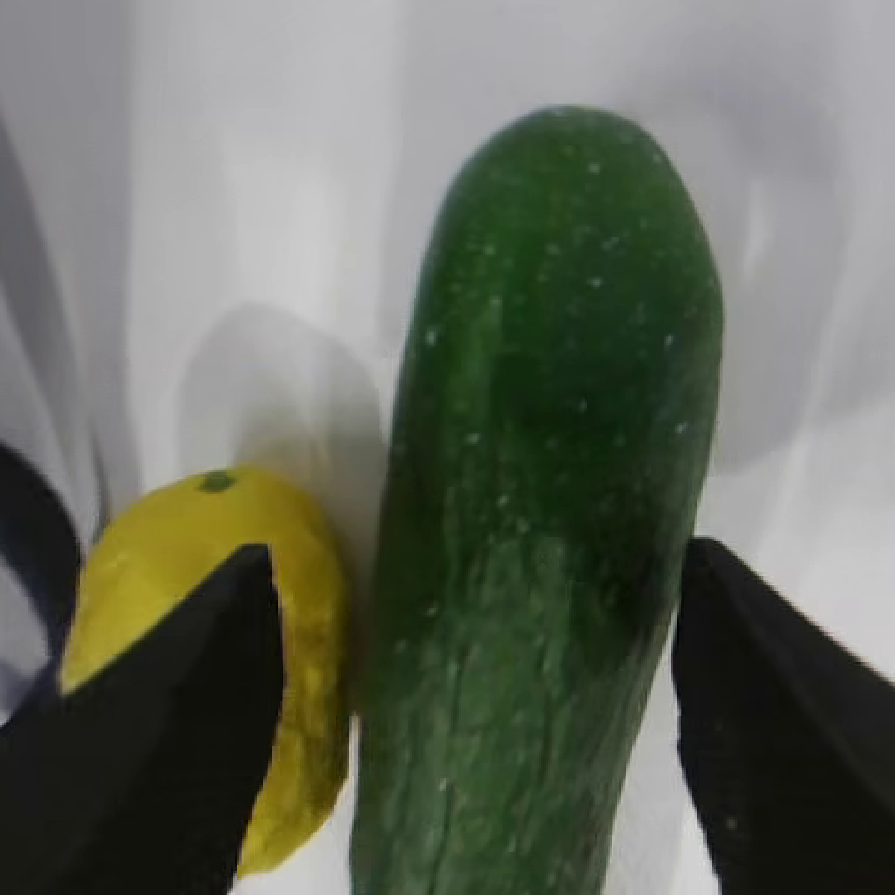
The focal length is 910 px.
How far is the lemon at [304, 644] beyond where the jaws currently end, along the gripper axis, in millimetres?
That'd be 38 millimetres.
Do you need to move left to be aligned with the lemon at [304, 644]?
yes
